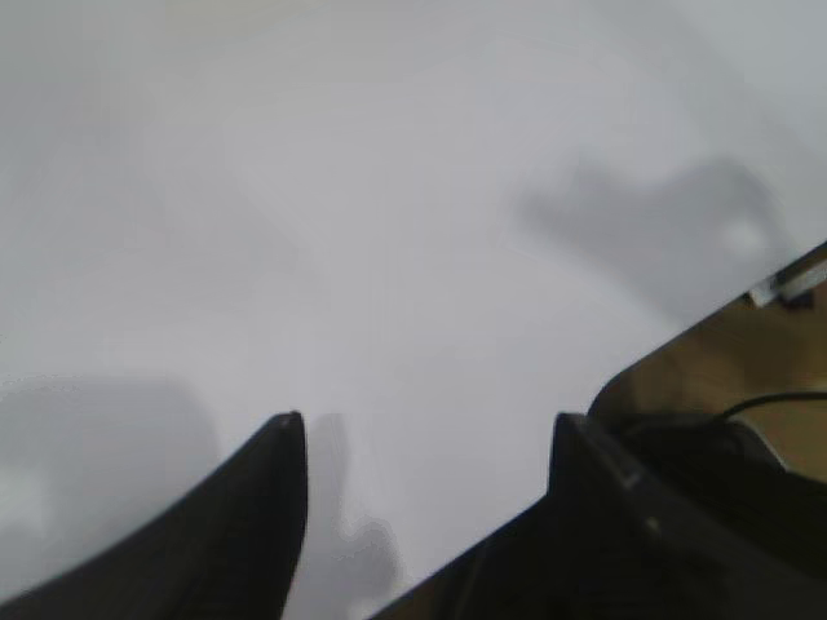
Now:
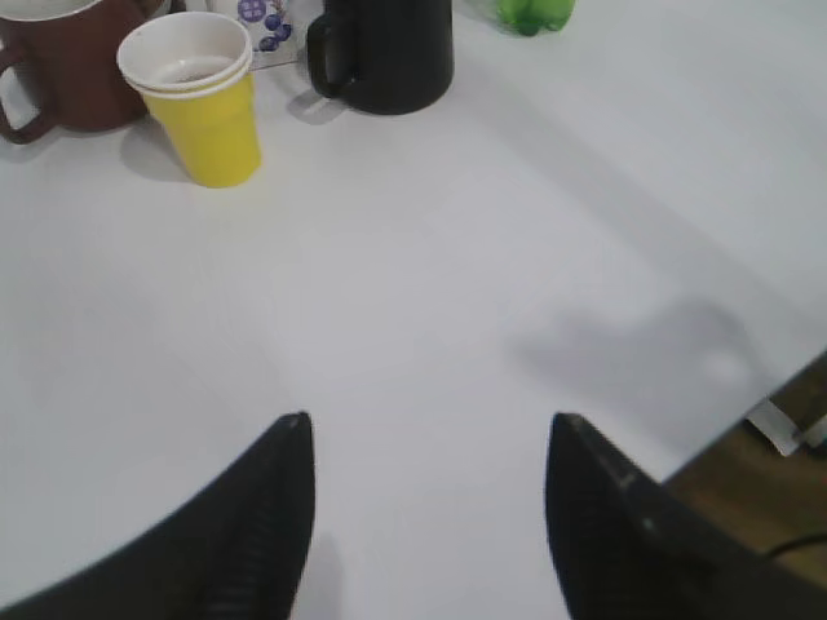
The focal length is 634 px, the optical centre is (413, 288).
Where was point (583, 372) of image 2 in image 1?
[589, 234]
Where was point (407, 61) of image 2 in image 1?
out of view
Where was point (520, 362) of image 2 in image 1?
[522, 219]
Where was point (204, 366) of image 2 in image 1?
[181, 200]
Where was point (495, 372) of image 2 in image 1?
[495, 229]
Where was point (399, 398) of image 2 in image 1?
[392, 250]
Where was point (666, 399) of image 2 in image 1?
[671, 268]
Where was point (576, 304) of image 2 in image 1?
[591, 158]
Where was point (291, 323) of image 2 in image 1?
[276, 159]
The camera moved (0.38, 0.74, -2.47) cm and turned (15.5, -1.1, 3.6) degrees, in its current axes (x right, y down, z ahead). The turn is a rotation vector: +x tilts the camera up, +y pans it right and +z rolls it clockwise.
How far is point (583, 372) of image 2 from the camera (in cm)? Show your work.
Same point in image 1: (589, 234)
Lens distortion: small
With the camera's turn undone = (589, 234) rotated by (-15.5, 1.1, -3.6) degrees = (606, 395)
Disparity in x = 606 - 583 = 23 px
Pixels from centre = 606 - 413 = 193 px
Depth = (focal length × move right - pixels from centre × move ahead) / disparity = (634 × 0.38 - 193 × (-2.47)) / 23 = (240.92 - (-476.71)) / 23 = 717.63 / 23 = 31.2 cm
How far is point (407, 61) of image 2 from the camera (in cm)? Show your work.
Same point in image 1: out of view, so can't triangulate
Depth ≈ 40.5 cm
